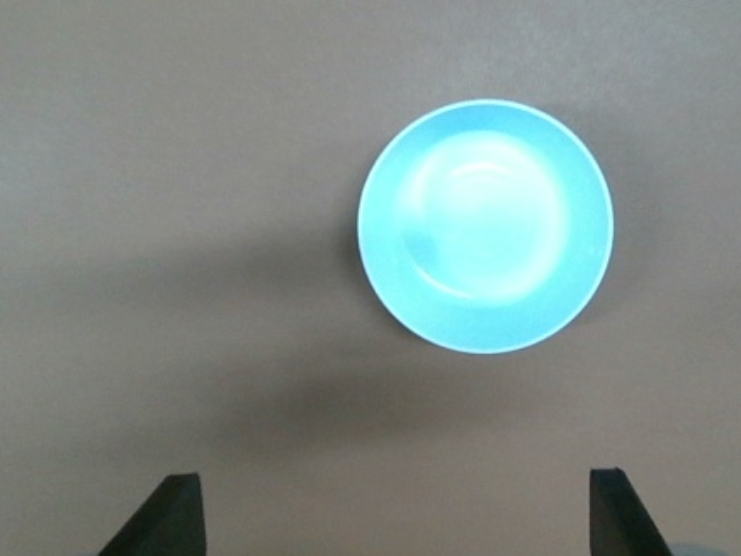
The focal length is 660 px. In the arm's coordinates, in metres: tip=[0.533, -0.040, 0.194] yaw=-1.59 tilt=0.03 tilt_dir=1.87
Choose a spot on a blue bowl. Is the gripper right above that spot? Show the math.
Blue bowl: pixel (483, 215)
Spot straight below the gripper: (426, 317)
Gap right in the image ≈ 0.030 m
Gap up in the image ≈ 0.053 m
Image right, in the arm's axes = (cos(yaw), sin(yaw)) = (cos(-1.59), sin(-1.59)) = (-0.019, -1.000)
Image up, in the arm's axes = (-sin(yaw), cos(yaw)) = (1.000, -0.019)
Move = gap right · image right + gap up · image up = 0.030 · (-0.019, -1.000) + 0.053 · (1.000, -0.019) = (0.052, -0.031) m
Target = tip + move = (0.533, -0.040) + (0.052, -0.031) = (0.585, -0.071) m
Distance to move = √(0.052² + (-0.031)²) = 0.061 m
Lined up (within 0.02 m)? 0.061 ≥ 0.02, so no
